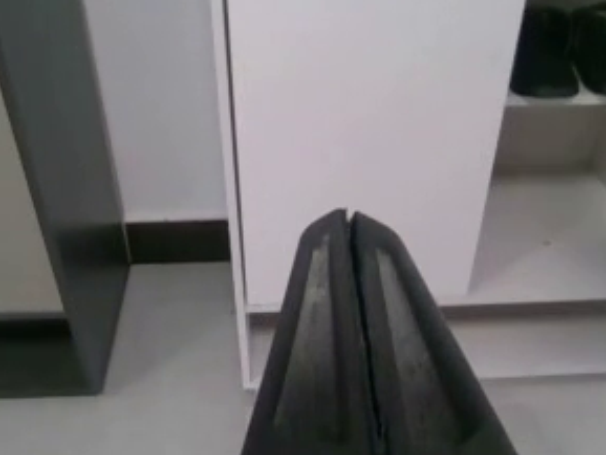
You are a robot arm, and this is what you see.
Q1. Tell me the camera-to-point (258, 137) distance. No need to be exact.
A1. 64cm

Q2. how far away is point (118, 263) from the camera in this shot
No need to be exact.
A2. 97cm

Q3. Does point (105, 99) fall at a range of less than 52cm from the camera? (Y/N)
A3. N

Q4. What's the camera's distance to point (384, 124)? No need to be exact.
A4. 64cm

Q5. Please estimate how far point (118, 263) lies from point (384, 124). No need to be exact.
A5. 49cm

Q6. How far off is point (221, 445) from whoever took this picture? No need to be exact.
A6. 81cm

